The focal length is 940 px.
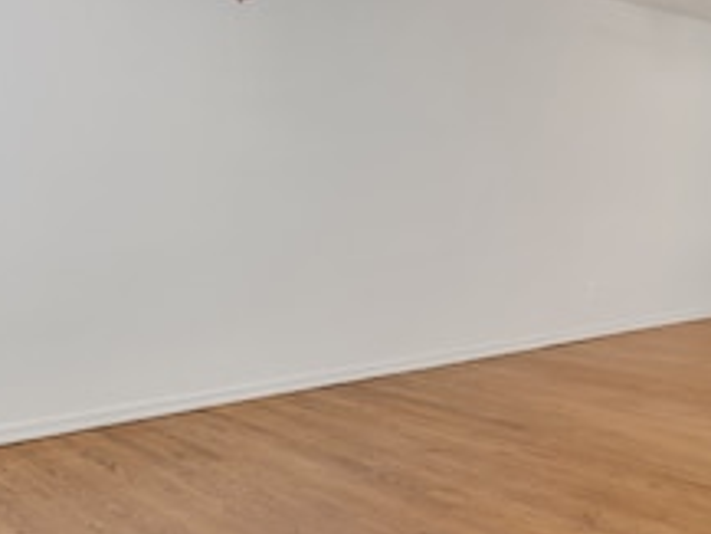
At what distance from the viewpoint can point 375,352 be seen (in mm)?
5575

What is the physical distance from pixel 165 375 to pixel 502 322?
2355 millimetres

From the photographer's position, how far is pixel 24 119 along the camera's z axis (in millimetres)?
4278

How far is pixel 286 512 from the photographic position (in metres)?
3.40

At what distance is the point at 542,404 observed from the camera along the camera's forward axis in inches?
189

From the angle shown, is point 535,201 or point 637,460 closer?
point 637,460

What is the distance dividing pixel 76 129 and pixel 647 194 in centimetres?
439

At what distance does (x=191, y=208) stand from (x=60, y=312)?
2.53 ft

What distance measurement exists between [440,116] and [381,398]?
1.78 metres

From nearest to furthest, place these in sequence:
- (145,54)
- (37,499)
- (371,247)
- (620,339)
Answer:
(37,499), (145,54), (371,247), (620,339)

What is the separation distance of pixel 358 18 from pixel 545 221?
204 centimetres

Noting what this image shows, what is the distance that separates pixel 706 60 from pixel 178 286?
491 centimetres

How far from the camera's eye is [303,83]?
16.7 feet

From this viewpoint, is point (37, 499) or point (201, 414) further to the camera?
point (201, 414)

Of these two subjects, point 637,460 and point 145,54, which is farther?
point 145,54

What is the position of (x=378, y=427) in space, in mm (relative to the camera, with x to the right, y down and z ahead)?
(131, 725, 4466)

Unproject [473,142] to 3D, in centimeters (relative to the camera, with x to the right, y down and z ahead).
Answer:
(77, -80, 591)

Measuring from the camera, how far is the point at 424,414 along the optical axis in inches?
185

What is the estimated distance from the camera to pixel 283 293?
515 centimetres

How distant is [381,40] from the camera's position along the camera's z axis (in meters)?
5.39

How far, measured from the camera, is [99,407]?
461cm

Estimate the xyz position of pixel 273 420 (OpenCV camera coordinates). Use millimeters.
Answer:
(-356, 708, 4638)

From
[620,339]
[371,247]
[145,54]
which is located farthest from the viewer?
[620,339]
